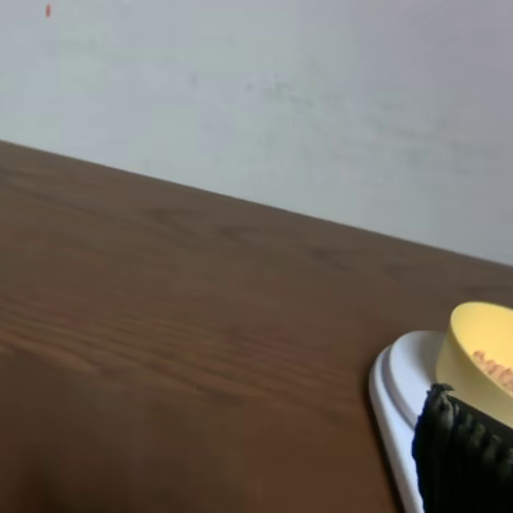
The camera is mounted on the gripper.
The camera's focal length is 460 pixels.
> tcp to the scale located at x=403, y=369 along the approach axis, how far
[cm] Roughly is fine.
19 centimetres
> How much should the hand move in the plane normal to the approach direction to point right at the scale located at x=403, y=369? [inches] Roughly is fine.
Right: 6 inches, then down: 6 inches
